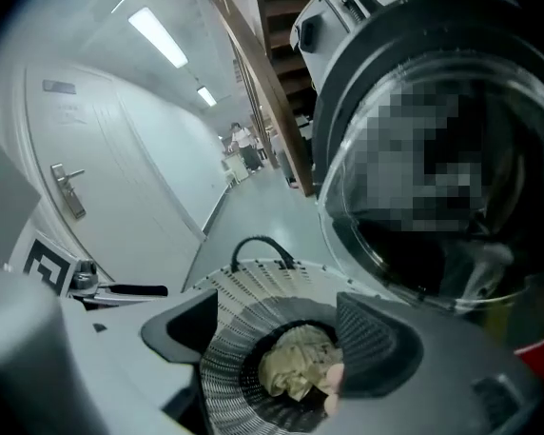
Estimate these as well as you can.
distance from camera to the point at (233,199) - 2439 mm
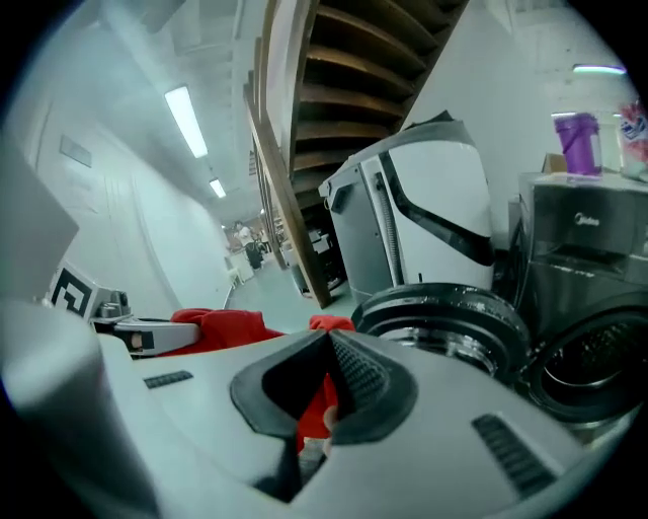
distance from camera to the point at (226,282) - 2688 mm
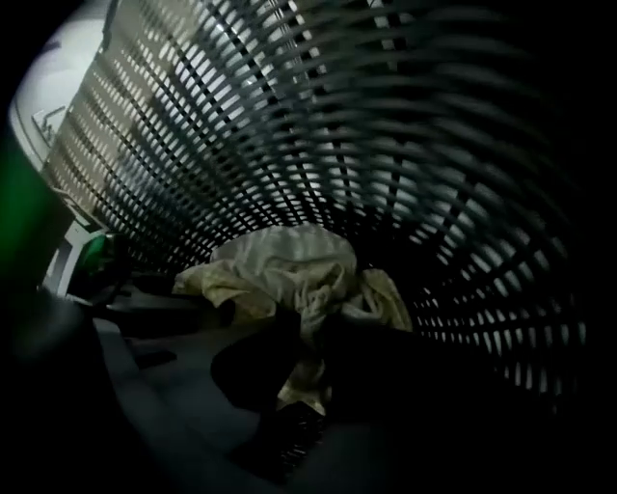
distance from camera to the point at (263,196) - 146 mm
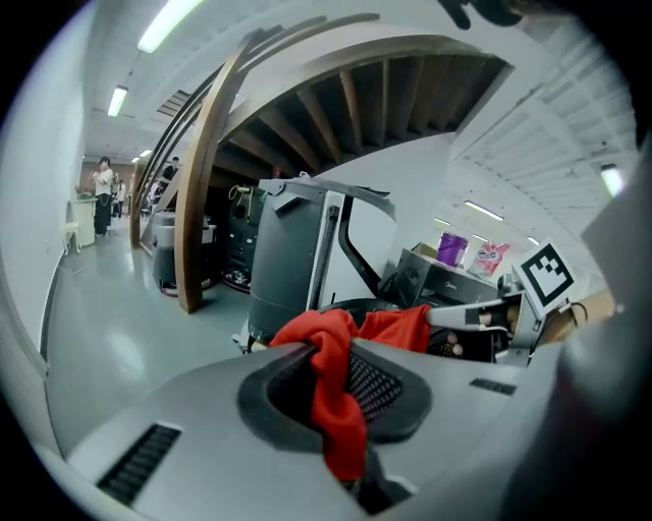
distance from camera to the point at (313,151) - 1413 mm
